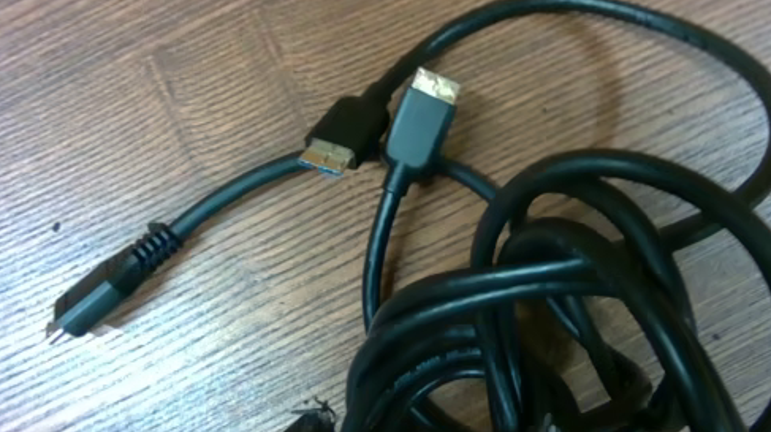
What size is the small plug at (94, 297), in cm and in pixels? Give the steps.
Physical size ~ 4.9 cm
Edges: (50, 334), (173, 232)
Size in the image = sqrt((173 - 50)**2 + (334 - 232)**2) = 160 px
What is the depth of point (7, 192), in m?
0.155
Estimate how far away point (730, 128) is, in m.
0.169
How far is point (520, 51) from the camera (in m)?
0.166
